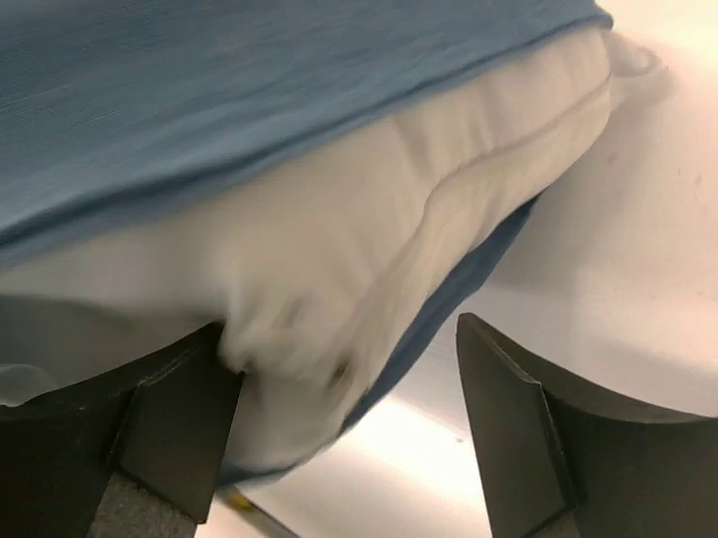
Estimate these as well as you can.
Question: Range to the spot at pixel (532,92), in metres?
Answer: ~0.184 m.

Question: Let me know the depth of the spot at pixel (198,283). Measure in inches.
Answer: ~4.8 in.

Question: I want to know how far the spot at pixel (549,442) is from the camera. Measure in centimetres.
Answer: ~7.3 cm.

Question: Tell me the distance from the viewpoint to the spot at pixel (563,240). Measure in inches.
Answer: ~11.1 in.

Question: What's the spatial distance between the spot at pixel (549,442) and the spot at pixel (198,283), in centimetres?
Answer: ~9.4 cm.

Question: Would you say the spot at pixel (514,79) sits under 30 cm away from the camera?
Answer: Yes.

